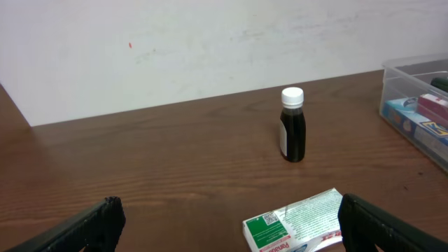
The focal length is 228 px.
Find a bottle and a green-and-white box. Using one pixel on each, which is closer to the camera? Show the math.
Bottle: pixel (292, 126), depth ≈ 32.8 cm
Green-and-white box: pixel (297, 220), depth ≈ 23.7 cm
Comparison: 23.7 < 32.8
Closer: green-and-white box
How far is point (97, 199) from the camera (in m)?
0.35
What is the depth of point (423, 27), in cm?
54.8
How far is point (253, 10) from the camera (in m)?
0.51
